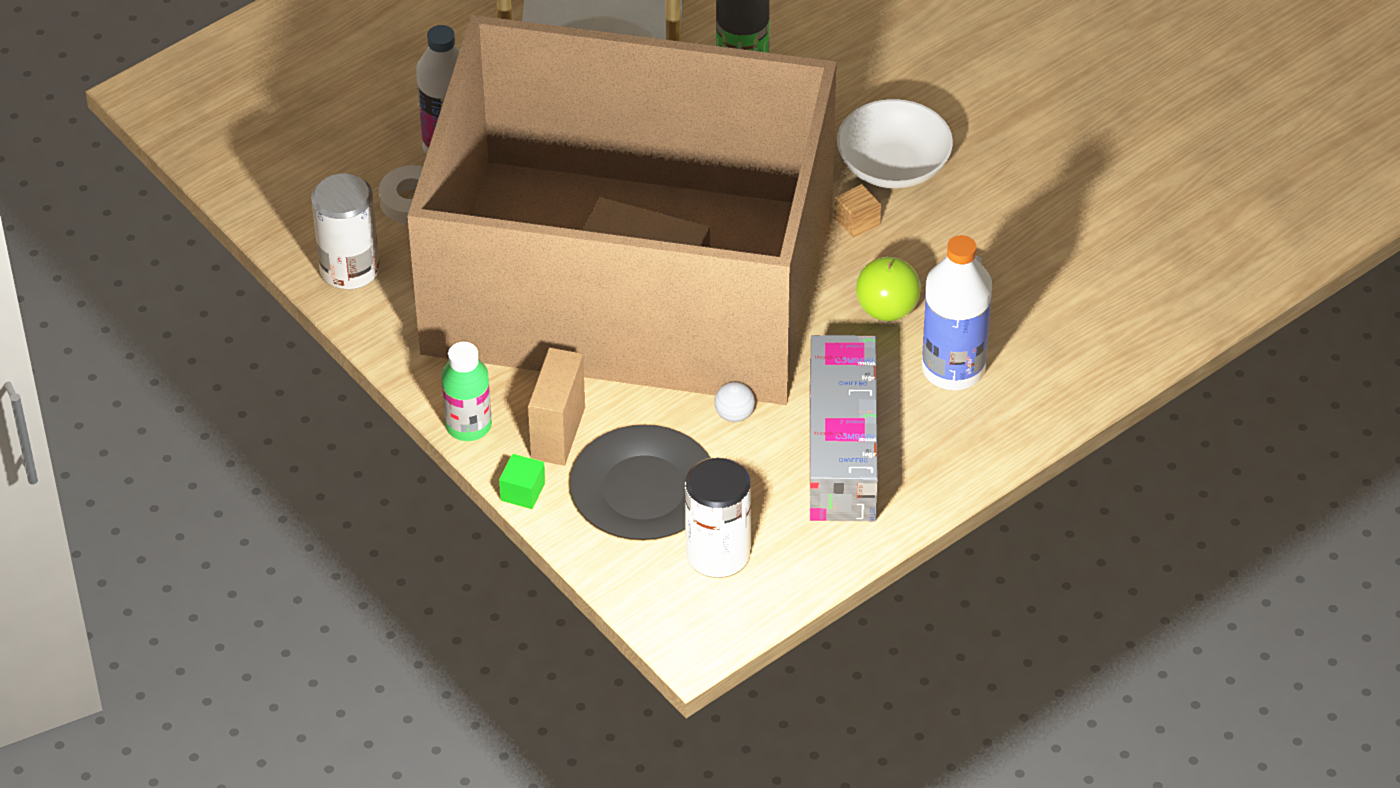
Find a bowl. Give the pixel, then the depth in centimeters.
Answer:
(894, 143), 444.3 centimeters

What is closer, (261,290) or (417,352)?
(417,352)

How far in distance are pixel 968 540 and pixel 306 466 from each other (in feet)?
2.766

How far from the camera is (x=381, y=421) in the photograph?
16.601 ft

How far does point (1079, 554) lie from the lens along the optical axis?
4916mm

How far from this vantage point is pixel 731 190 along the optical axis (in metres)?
4.391

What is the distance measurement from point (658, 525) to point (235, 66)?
83.8cm

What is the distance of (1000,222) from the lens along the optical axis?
4371mm

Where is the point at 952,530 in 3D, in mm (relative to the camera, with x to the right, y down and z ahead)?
(262, 142, 4098)

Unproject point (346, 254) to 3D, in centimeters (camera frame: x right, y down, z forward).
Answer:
(-38.1, -15.0, 426.3)

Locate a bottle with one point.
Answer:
(466, 394)

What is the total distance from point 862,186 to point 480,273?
478 millimetres

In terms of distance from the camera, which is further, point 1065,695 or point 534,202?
point 1065,695

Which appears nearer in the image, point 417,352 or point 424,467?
point 417,352

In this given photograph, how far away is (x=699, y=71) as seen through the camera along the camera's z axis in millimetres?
4257

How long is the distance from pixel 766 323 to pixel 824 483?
183 mm

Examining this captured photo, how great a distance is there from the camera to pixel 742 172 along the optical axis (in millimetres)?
4365

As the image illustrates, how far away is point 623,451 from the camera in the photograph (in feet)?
13.623

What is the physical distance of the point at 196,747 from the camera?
473.4cm
